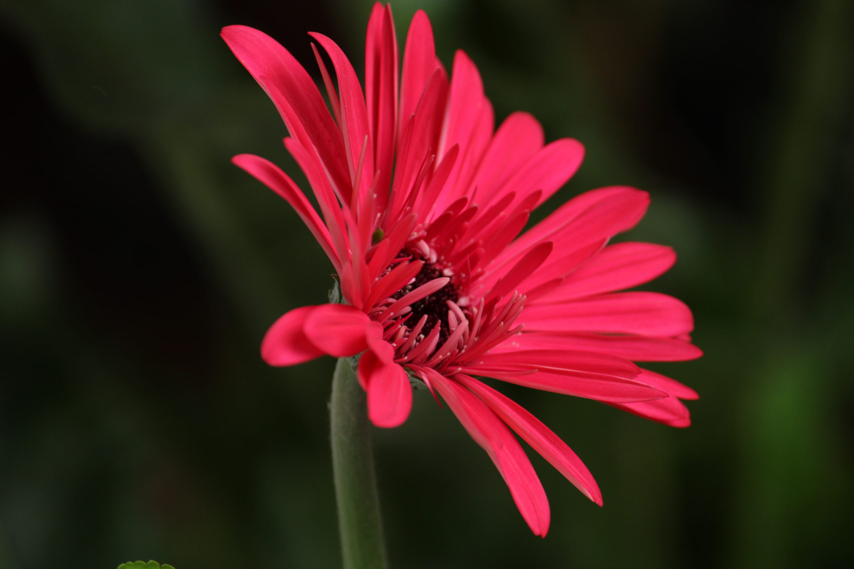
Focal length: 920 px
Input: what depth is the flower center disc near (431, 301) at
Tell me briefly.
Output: That's 177mm.
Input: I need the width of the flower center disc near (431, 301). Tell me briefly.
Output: Best guess: 16mm.
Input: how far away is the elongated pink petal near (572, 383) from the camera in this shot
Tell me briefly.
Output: Somewhere near 147mm.
